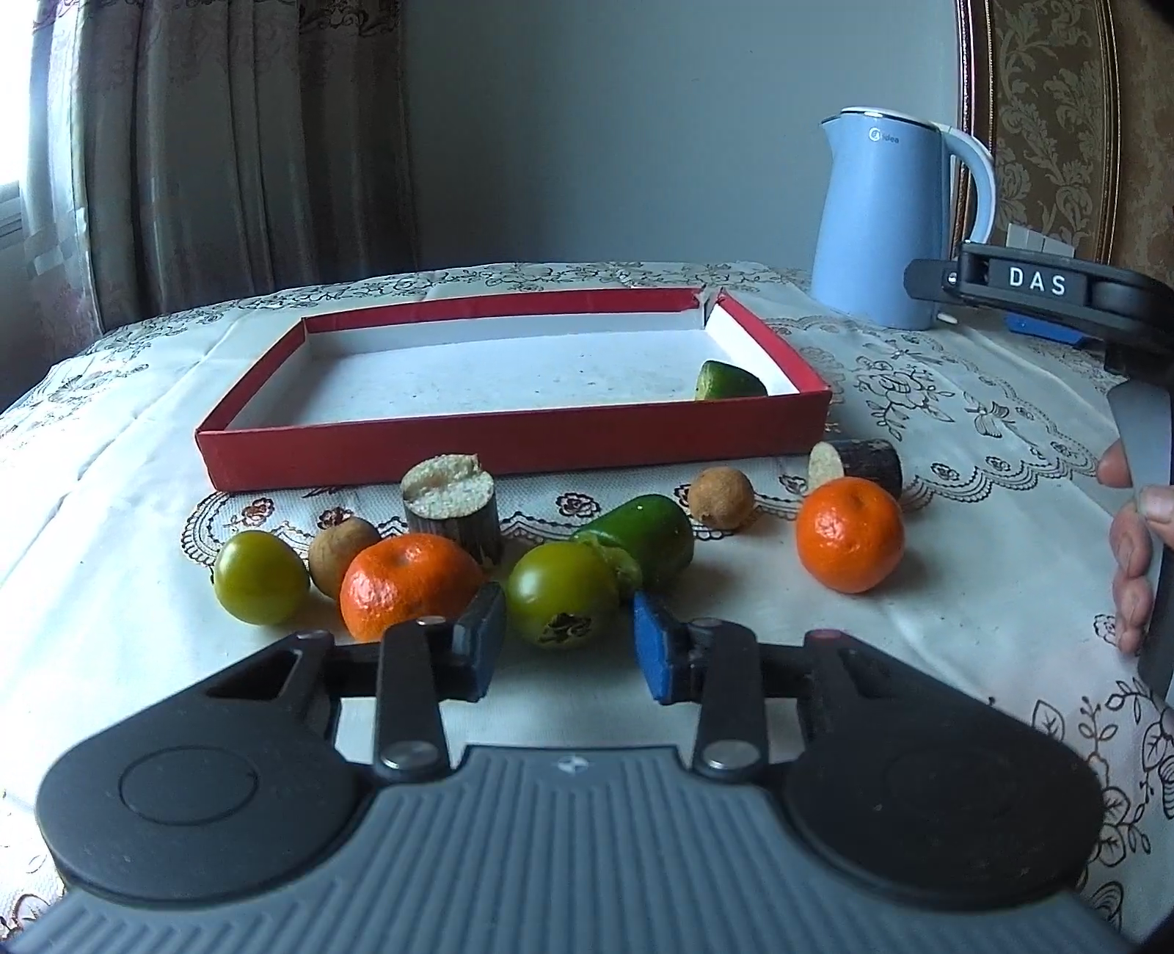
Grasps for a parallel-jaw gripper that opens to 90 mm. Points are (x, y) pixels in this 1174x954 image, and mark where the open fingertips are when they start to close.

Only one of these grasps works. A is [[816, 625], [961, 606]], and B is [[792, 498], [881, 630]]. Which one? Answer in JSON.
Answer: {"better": "B", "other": "misses"}

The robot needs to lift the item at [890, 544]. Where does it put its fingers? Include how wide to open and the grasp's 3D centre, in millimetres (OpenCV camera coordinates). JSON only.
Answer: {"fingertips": [[765, 526], [916, 587]], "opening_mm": 67, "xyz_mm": [102, 35, 189]}

